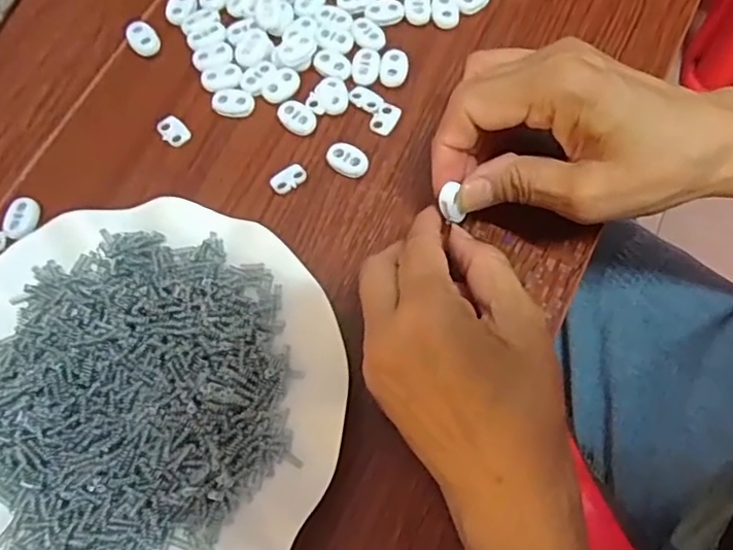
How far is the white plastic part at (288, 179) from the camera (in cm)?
32.2
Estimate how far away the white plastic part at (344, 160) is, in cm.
32.3
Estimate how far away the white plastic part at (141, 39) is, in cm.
35.1
